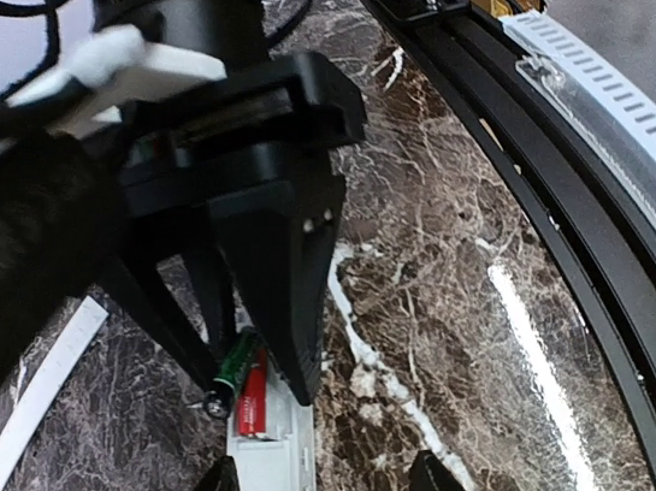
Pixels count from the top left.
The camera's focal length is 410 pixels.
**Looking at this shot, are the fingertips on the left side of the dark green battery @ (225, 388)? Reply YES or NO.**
NO.

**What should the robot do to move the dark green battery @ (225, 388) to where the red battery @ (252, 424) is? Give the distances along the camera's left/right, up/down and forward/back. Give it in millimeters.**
Right: 6 mm, down: 19 mm, forward: 15 mm.

